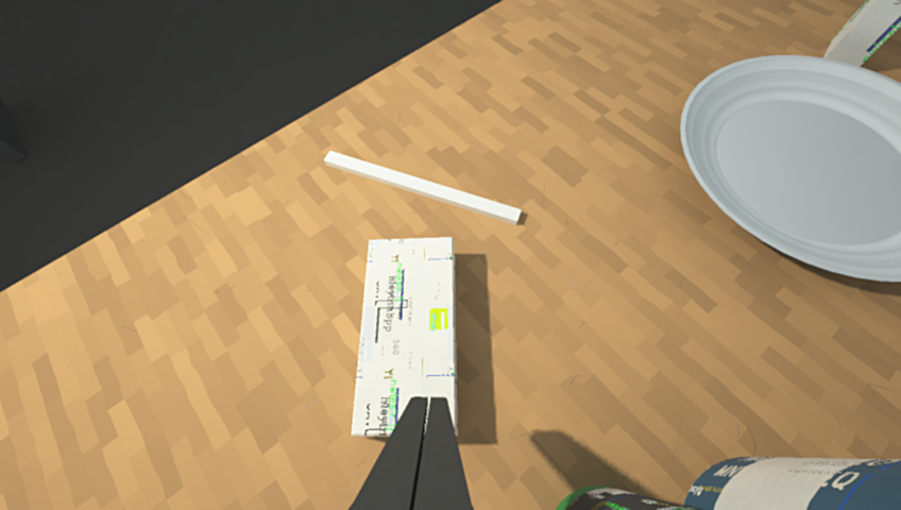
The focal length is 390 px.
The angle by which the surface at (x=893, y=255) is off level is 27°.
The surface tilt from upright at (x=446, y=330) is 90°.
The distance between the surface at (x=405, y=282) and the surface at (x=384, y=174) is 85 mm.
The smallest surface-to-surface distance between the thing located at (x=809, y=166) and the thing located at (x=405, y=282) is 142 mm.
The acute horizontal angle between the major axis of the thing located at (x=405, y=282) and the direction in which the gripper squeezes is 89°.
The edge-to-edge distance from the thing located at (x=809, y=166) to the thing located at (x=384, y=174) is 99 mm.
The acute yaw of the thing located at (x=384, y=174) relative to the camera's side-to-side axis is 22°.
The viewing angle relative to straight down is 27°.
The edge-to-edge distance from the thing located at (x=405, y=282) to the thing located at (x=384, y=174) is 31 mm.
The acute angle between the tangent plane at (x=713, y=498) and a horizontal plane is 90°.
